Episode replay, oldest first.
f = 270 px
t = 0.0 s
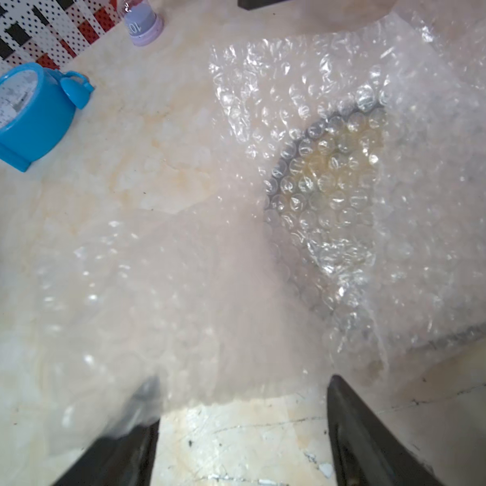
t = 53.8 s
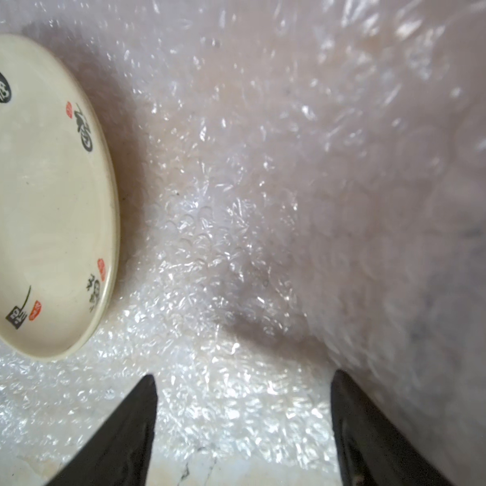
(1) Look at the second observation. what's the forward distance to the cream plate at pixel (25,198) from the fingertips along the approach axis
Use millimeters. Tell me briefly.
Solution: Around 90 millimetres forward.
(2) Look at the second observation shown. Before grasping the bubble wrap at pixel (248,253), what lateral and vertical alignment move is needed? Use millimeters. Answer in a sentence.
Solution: Move the gripper 3 millimetres to the right and 36 millimetres up.
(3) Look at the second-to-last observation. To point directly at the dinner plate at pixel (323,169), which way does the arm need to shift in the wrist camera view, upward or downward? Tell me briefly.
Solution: Move the hand up.
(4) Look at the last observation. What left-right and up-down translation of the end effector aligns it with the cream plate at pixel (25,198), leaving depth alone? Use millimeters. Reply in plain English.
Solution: 127 millimetres to the left and 36 millimetres up in the gripper's own frame.
